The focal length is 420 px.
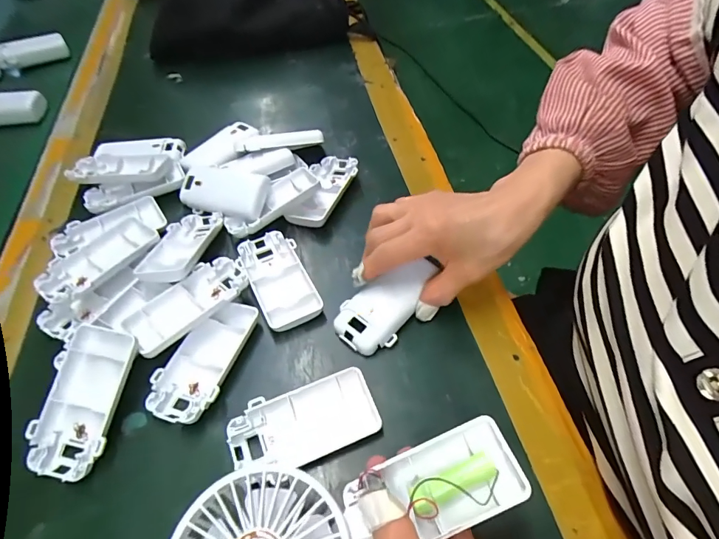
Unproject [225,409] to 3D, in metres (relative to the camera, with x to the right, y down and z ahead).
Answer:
(-0.093, 0.097, 0.289)

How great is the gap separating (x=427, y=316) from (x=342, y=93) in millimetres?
355

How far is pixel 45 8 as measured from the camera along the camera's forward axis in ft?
3.142

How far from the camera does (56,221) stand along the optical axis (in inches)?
16.08

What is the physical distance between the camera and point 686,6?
11.02 inches

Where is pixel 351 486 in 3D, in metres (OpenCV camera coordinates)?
(-0.004, 0.120, 0.230)

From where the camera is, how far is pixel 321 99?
541mm

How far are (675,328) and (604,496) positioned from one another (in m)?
0.135

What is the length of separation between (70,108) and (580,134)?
57.2 centimetres

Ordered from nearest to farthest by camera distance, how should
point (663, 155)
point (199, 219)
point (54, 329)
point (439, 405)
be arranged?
1. point (663, 155)
2. point (439, 405)
3. point (54, 329)
4. point (199, 219)

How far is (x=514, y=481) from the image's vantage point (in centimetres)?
21.6

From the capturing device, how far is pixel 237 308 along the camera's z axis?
1.075 feet

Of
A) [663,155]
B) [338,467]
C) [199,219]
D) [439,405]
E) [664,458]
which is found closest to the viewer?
[664,458]

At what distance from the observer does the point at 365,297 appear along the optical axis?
0.326 m

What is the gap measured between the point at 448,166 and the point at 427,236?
1.546 m

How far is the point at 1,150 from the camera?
57.3 centimetres

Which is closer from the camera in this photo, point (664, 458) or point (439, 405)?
point (664, 458)

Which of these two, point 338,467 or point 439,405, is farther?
point 439,405

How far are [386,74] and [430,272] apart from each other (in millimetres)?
363

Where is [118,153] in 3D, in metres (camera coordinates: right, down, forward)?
(-0.259, -0.124, 0.448)

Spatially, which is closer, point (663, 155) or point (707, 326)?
point (707, 326)

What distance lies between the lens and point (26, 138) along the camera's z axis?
57.0 cm

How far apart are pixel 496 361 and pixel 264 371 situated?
17.2cm
